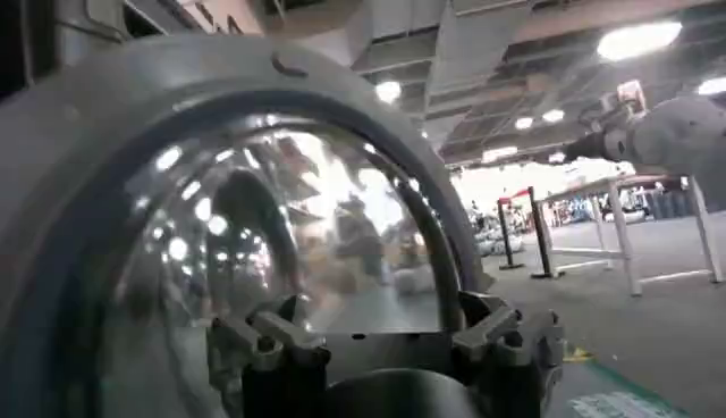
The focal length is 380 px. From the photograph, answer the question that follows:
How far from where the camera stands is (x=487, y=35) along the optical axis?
17.018 feet

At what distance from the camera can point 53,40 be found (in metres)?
0.37

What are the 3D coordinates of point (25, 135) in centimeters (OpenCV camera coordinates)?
(-20.2, -4.7, 22.3)

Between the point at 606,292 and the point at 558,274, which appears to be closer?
the point at 606,292

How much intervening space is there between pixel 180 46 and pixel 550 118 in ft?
30.33

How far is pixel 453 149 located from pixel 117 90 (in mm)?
8592

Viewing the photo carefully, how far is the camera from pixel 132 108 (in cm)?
25.5

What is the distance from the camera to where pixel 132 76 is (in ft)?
0.86

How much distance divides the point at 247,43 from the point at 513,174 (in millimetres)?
8369

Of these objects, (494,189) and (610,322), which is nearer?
(610,322)

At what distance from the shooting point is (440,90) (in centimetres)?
701.7

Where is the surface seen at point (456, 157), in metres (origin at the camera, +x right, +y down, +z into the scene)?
(2.086, -1.270, 8.433)

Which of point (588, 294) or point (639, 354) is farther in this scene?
point (588, 294)

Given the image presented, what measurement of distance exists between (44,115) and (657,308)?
262.7 cm

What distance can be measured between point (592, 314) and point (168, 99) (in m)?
2.51

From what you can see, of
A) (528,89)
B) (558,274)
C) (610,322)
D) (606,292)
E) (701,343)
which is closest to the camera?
(701,343)

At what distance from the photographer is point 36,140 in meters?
0.23

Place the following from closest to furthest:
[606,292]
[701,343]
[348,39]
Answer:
[701,343] → [606,292] → [348,39]

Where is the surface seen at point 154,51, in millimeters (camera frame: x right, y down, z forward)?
(-159, -123, 283)

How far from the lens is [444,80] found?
6.58 meters

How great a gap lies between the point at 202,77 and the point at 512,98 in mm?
8813

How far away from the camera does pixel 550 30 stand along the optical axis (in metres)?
5.96

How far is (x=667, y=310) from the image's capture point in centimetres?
198.5
